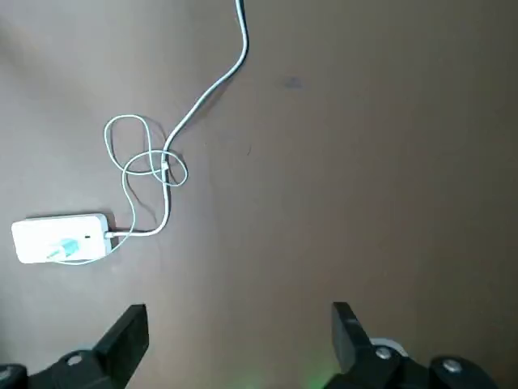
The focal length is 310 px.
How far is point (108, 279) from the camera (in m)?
0.67
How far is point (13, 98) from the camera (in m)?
0.60
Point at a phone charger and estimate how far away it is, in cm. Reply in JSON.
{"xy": [74, 237], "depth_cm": 62.0}
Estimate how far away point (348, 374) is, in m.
0.08
